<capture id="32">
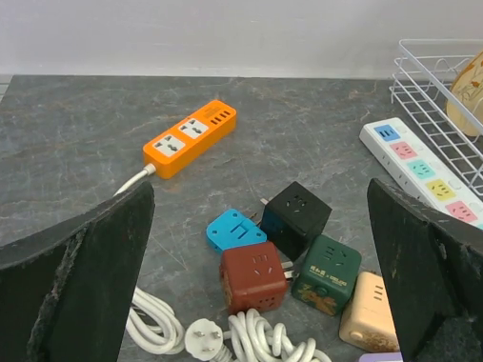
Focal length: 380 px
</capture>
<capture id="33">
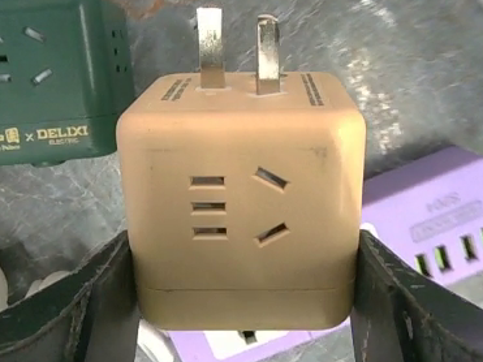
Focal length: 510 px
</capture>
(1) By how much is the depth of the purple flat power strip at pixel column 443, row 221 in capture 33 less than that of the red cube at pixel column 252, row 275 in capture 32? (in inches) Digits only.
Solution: 6.1
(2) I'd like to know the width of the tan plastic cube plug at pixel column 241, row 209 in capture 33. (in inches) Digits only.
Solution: 2.1
